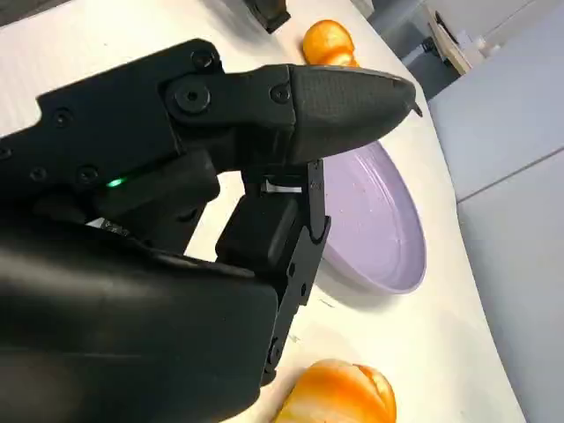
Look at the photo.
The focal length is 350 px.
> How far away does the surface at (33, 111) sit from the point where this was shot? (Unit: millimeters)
158 millimetres
